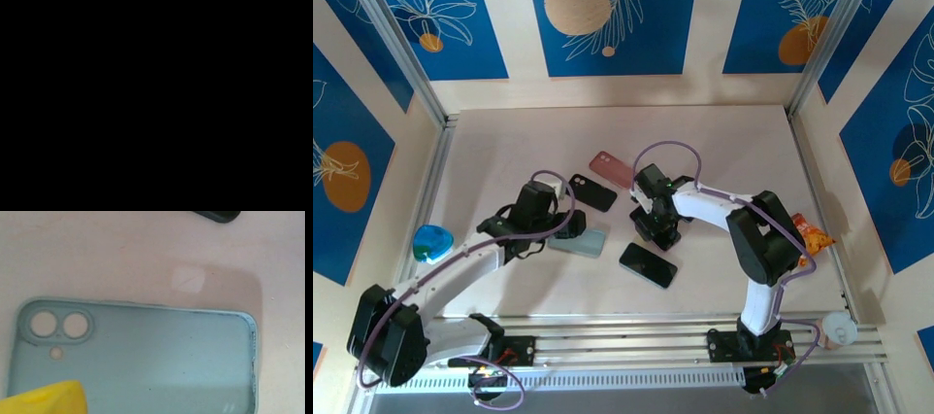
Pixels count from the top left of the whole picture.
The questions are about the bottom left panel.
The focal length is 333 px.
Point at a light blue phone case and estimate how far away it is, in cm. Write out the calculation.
Location: (137, 367)
Endpoints: (10, 362), (257, 377)
Size in the image = sqrt((257 - 10)^2 + (377 - 362)^2) = 247 px
Actual size: about 15.2 cm
Distance from the camera = focal length * actual size / size in the image = 333 * 15.2 / 247 = 20.5 cm
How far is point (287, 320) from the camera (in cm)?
24.3
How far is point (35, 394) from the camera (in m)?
0.082
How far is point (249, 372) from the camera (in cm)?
22.6
